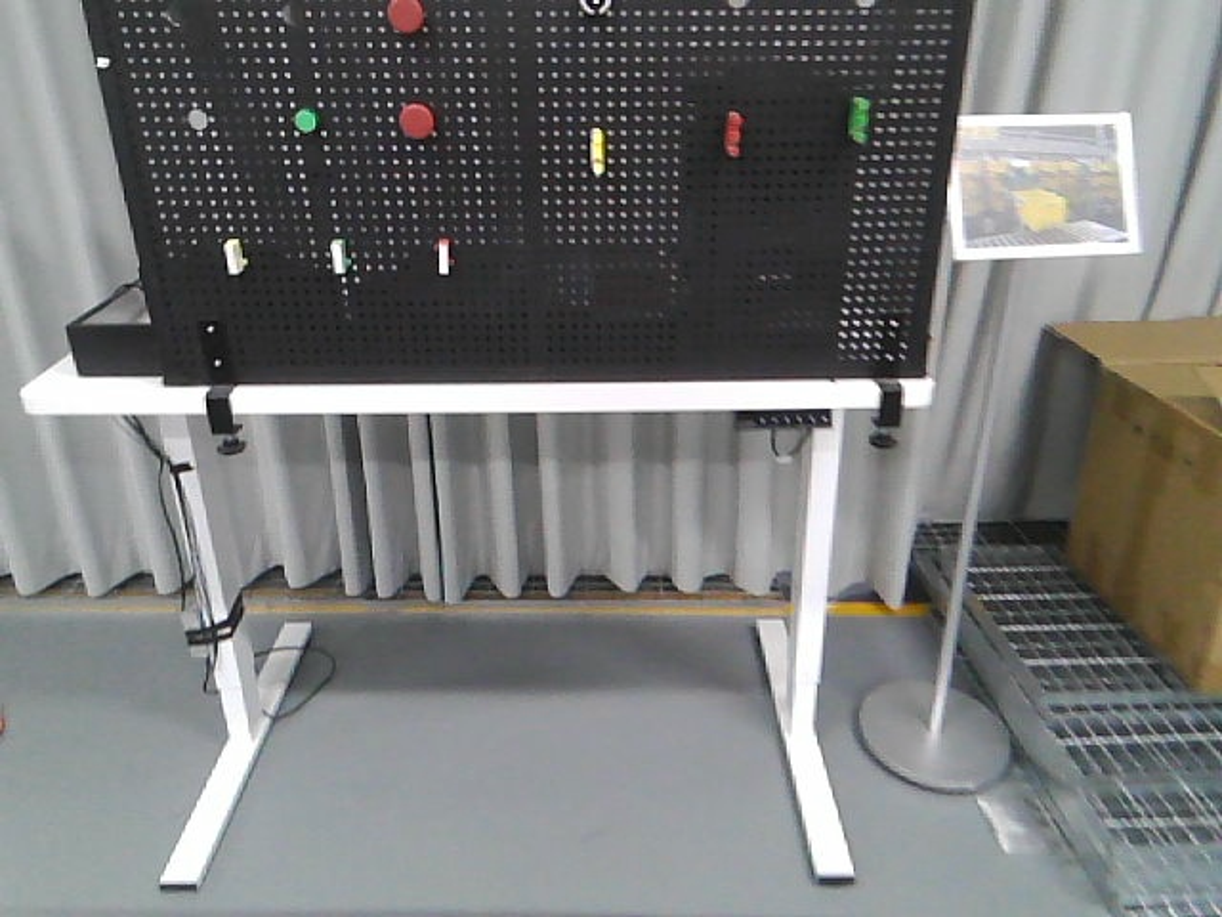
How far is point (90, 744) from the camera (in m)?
1.830
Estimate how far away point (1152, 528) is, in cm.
167.9
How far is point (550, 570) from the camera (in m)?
2.184
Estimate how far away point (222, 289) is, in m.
1.211
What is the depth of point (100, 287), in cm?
194.5
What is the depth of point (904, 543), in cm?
212.7
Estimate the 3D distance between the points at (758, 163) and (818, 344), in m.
0.244
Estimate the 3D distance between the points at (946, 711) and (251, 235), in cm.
153.1
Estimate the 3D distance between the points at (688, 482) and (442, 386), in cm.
96.9
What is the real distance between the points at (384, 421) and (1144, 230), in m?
1.666
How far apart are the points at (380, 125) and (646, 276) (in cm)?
36.4
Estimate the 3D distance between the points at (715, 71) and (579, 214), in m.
0.228
